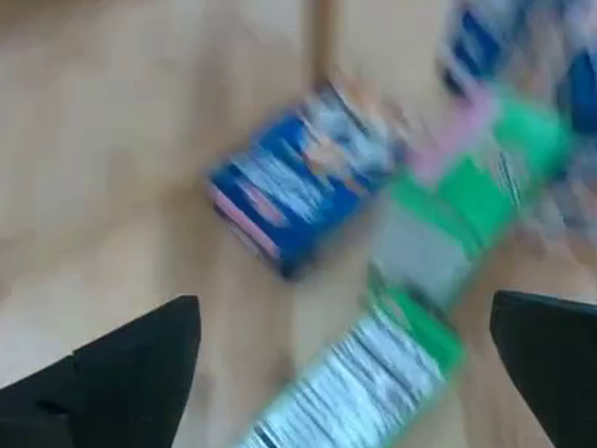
Along the viewing direction, how far away is the point at 497,205? Give it in inches. Roughly is fine. ~8 inches
Along the viewing direction, how far away is the point at 553,381? Give it in inches. Roughly is fine. ~3 inches
Along the viewing direction, how far away is the point at 17,34? Give it in inches. Roughly is fine. ~17 inches
Along the viewing direction, how far away is the point at 339,279? Give it in inches. Roughly is fine. ~12 inches
Along the viewing direction, how far away is the point at 206,376? Give it in inches. Roughly is fine. ~10 inches
Along the viewing direction, how far away is the point at 12,284? Give it in inches. Roughly is fine. ~12 inches
Where along the depth axis is the point at 544,313, counting from the camera? Give it in inches. Roughly is fine. ~3 inches
what is distance between the point at 553,381 and the point at 339,279
Give it in inches. Roughly is fine. ~8 inches
